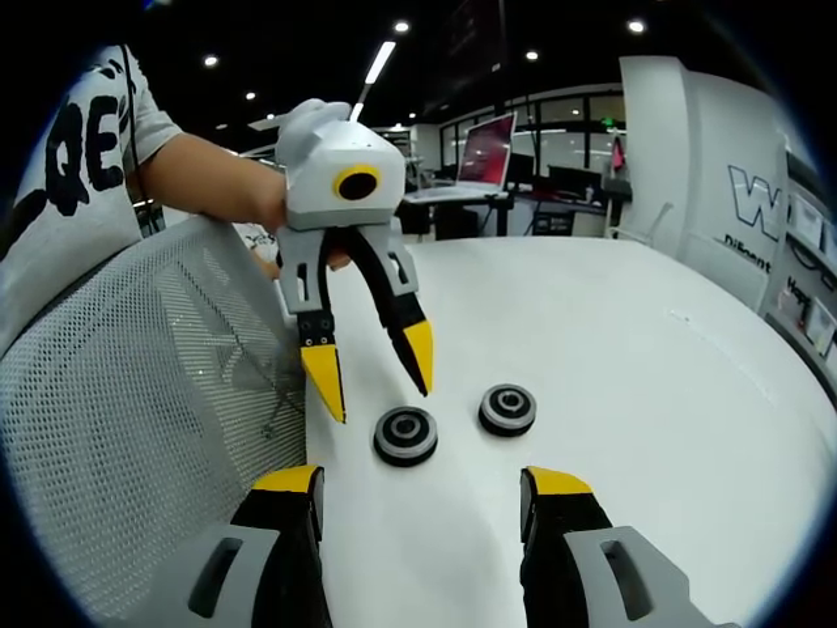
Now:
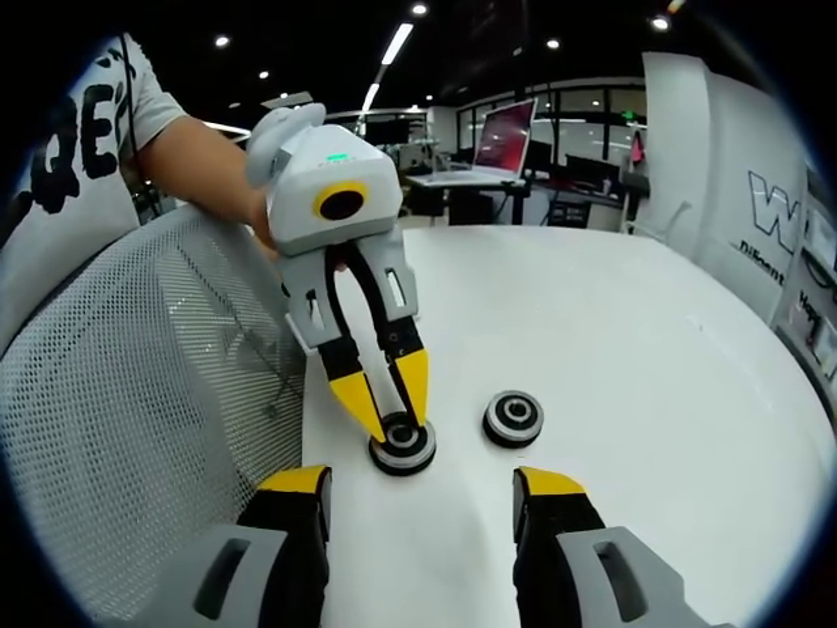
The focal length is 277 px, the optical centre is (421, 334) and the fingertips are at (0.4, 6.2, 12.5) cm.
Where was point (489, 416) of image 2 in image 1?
[484, 407]
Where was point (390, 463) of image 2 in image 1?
[393, 453]
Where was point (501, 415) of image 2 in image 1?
[495, 406]
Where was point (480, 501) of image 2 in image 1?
[480, 493]
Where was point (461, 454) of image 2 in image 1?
[458, 445]
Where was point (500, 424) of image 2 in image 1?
[495, 414]
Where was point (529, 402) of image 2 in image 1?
[521, 393]
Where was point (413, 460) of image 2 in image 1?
[416, 449]
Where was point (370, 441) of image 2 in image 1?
[374, 432]
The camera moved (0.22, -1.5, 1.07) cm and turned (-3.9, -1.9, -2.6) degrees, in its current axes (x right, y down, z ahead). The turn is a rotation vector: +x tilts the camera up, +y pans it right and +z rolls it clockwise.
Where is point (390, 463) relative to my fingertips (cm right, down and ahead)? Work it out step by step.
Match in image 1: (393, 453)
Lens distortion: too large to triangulate
Depth by eye ≈ 15.3 cm
Right of the camera ≈ -1.9 cm
Down from the camera ≈ 7.8 cm
Offset = (right, down, depth) - fingertips = (-1.9, 7.8, 15.3) - (0.4, 6.2, 12.5) = (-2.3, 1.6, 2.8) cm
Between the fingers? no
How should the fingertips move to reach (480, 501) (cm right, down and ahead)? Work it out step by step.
Match in image 1: (480, 493)
Lens distortion: too large to triangulate
Depth by eye ≈ 14.5 cm
Right of the camera ≈ 3.6 cm
Down from the camera ≈ 10.3 cm
Offset = (right, down, depth) - fingertips = (3.6, 10.3, 14.5) - (0.4, 6.2, 12.5) = (3.2, 4.1, 2.0) cm
Between the fingers? no
